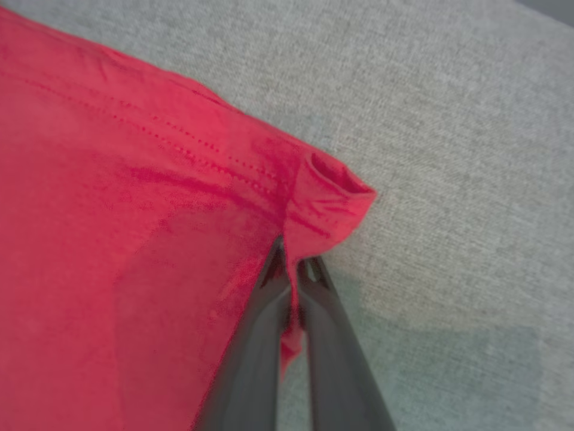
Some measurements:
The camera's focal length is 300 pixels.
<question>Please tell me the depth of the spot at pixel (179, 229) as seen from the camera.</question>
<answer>9.6 centimetres from the camera.</answer>
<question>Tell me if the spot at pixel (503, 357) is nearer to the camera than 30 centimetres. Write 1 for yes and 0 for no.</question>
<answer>1</answer>
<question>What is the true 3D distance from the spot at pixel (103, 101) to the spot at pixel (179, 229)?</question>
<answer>Around 4.8 centimetres.</answer>
